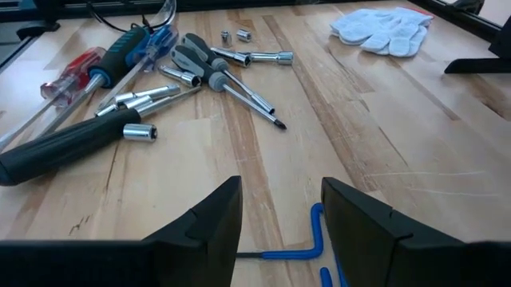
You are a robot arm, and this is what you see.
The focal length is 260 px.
Seen from the wrist camera, if the arm fetches the black handle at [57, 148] and brings it back to the gripper's starting point, is the trip out a move to the left? Answer: yes
To centre the black handle in the frame, would a left or right pan of the camera help? Answer: left
